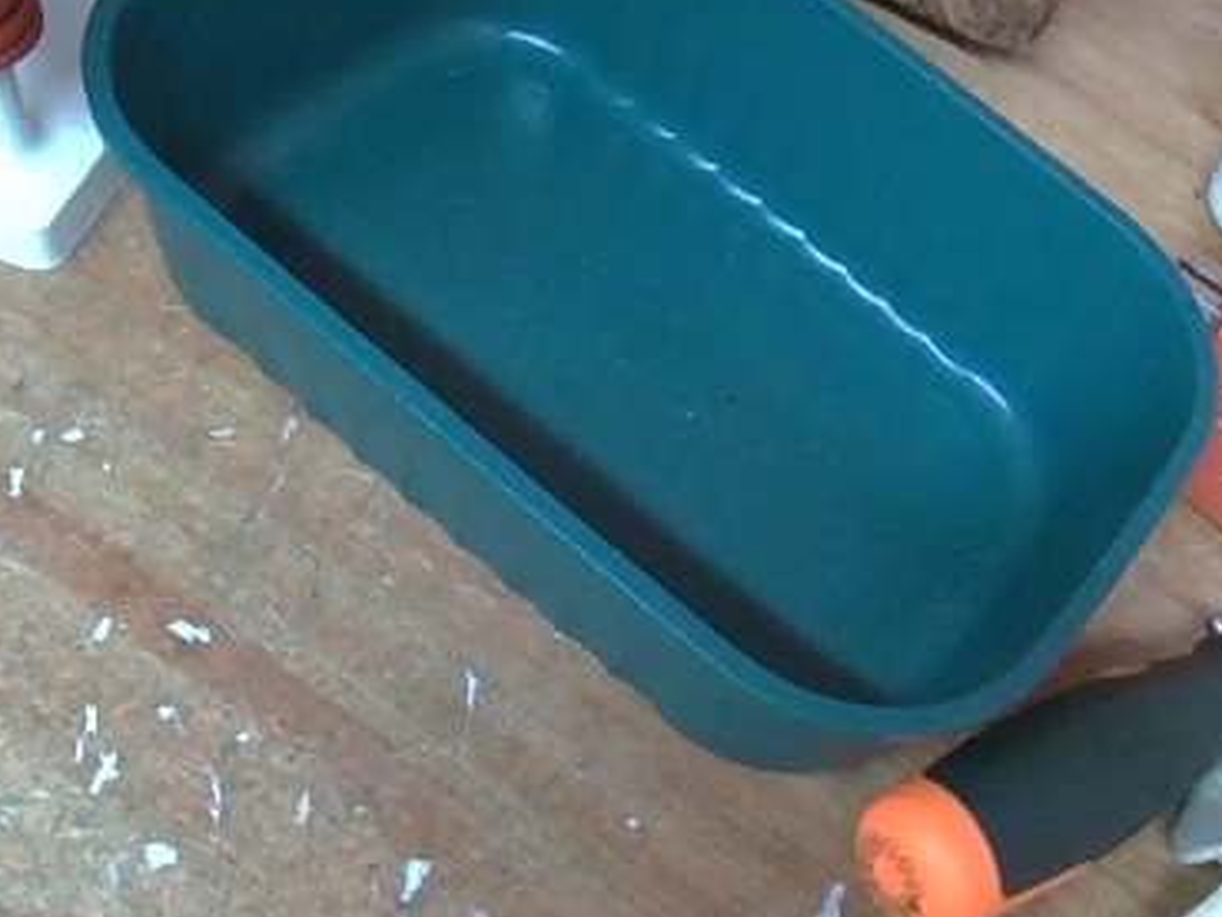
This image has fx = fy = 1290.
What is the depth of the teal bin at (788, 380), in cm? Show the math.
Actual span: about 16.4 cm
Edge pixels: (423, 510), (851, 7)
Apparent span = sqrt((851 - 423)^2 + (510 - 7)^2) = 660 px
Depth = focal length * actual span / apparent span = 1290 * 16.4 / 660 = 32.1 cm
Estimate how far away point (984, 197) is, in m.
0.324
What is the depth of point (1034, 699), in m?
0.324
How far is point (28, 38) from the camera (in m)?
0.272
